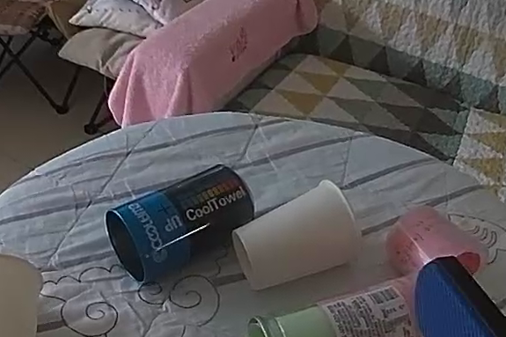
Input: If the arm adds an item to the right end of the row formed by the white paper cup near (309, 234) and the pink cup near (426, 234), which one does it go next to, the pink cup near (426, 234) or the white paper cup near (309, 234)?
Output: the pink cup
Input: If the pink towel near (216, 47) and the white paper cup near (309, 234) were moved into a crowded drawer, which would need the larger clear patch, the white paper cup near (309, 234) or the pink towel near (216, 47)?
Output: the pink towel
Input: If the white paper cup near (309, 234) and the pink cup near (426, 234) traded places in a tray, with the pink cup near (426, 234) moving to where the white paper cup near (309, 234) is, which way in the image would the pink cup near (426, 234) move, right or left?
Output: left
